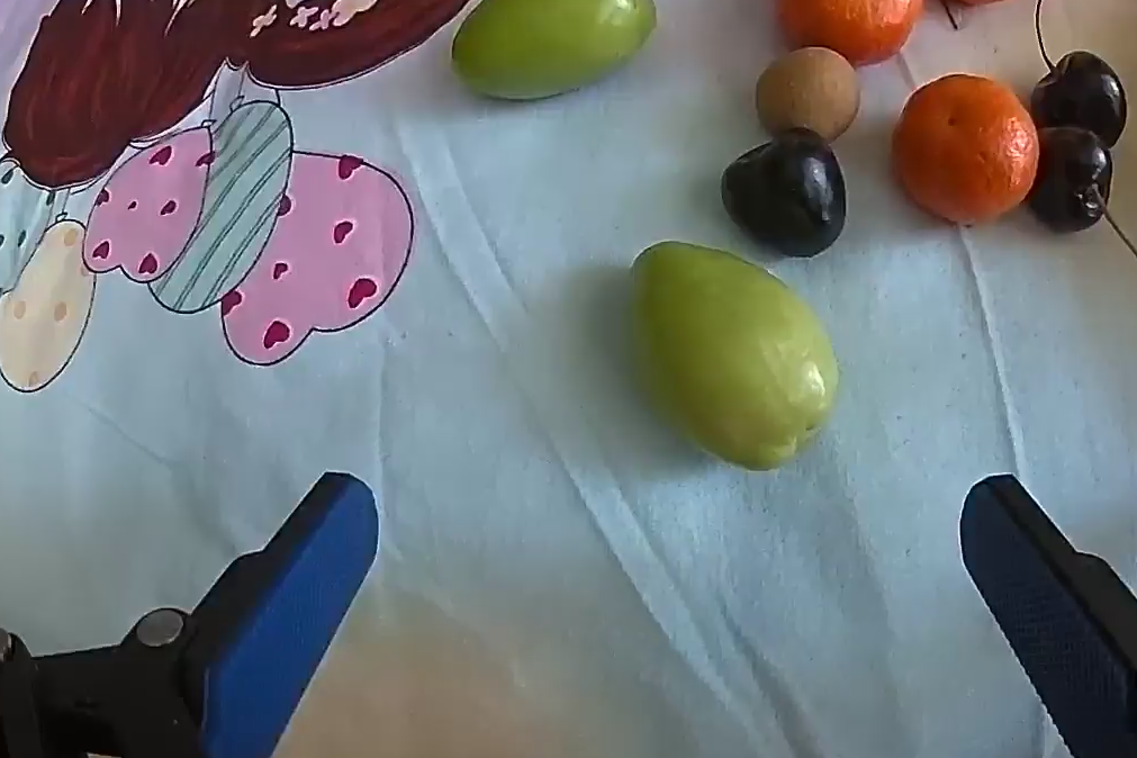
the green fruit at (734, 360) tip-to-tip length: 0.052 meters.
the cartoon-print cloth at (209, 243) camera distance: 0.178 meters.
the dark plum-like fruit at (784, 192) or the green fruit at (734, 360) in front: The green fruit.
